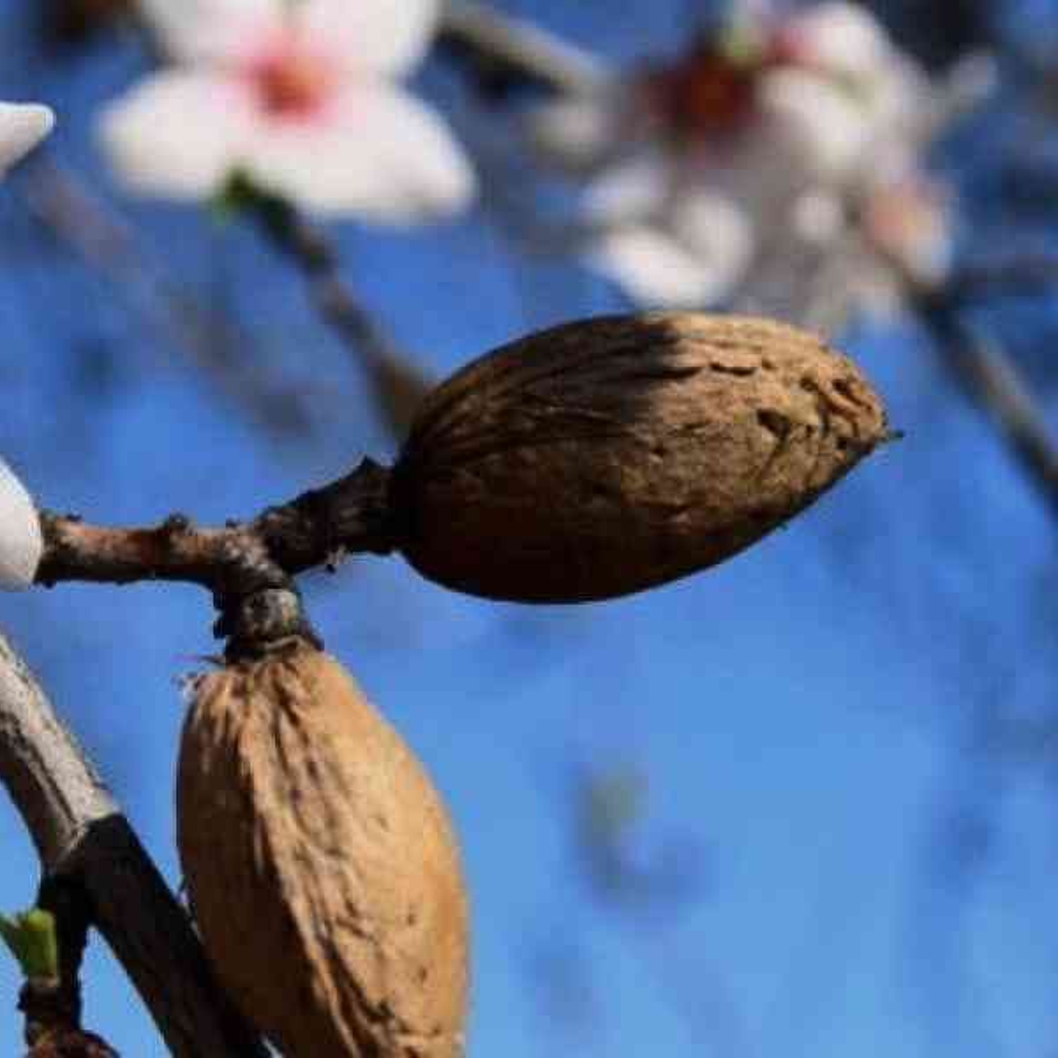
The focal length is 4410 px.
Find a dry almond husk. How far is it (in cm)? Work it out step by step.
Position in the image: (625, 454)
Opposite edges: (395, 510), (871, 390)
Size in the image = √((871 − 395)² + (510 − 390)²) = 491 px
Actual size ≈ 3.3 cm
Depth = focal length × actual size / size in the image = 4410 × 3.3 / 491 = 29.6 cm
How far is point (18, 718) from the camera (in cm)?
28.5
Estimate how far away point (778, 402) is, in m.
0.294
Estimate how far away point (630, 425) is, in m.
0.291
